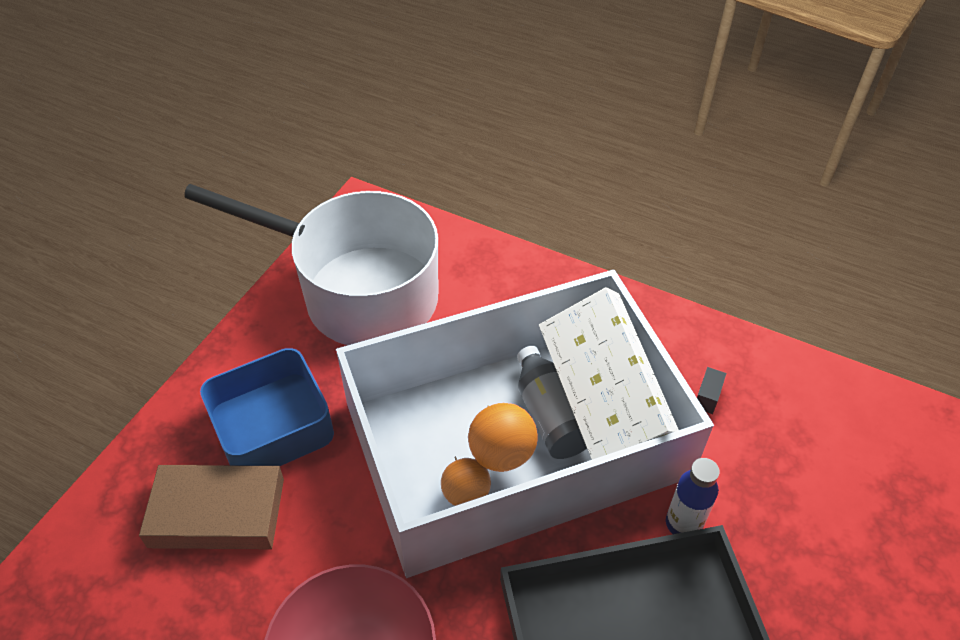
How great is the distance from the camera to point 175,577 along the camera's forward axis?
102.3cm

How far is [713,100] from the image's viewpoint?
265.7 cm

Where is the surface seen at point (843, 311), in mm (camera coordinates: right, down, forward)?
(880, -21, 2133)

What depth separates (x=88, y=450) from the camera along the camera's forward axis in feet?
6.154

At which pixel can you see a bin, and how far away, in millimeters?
(268, 410), 1166 millimeters

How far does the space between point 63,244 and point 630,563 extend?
1812mm

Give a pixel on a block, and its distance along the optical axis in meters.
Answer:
[711, 389], 1.157 meters

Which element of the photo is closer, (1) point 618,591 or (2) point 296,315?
(1) point 618,591

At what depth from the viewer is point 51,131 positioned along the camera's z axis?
8.354 ft

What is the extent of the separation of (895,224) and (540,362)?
1.588 meters

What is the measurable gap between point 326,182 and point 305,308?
1.201m

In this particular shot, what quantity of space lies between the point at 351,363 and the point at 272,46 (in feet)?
6.621

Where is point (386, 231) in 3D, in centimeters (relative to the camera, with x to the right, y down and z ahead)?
(-14.1, -13.3, 132.6)

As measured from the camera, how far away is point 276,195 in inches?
93.74

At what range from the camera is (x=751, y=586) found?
1020 millimetres

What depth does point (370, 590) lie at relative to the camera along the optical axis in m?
0.996

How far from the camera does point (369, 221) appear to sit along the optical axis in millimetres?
1313

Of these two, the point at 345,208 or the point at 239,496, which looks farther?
the point at 345,208

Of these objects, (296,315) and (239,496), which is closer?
(239,496)
